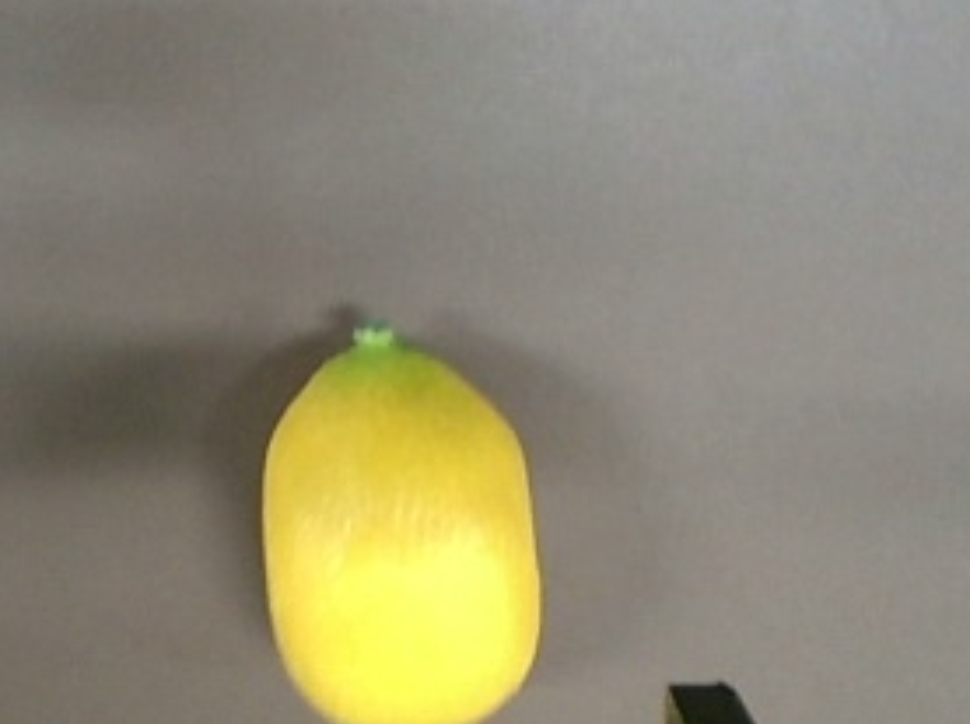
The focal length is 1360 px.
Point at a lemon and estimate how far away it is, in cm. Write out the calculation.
Pixel: (400, 540)
Endpoints: (260, 547), (536, 524)
Size in pixels = sqrt((536 - 260)**2 + (547 - 524)**2) = 277 px
True size ~ 5.7 cm
Distance from the camera = focal length * true size / size in pixels = 1360 * 5.7 / 277 = 28.0 cm
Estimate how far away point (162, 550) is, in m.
0.330
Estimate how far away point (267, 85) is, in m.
0.307
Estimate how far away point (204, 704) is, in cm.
33.8
